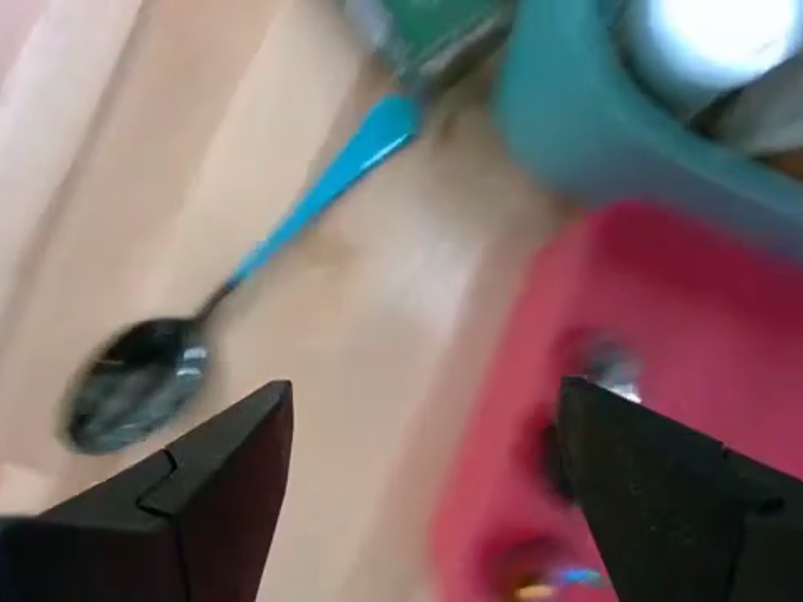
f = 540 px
Picture this frame reflected across its vertical center line. On which side of the teal handle seen at (390, 126), right or left, does the spoon seen at (136, 383) land? Answer in JSON. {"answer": "right"}
Which direction, left or right, must x grow across the image so that the spoon seen at (136, 383) gets a smaller x than the teal handle seen at (390, 126)? Answer in JSON. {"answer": "right"}
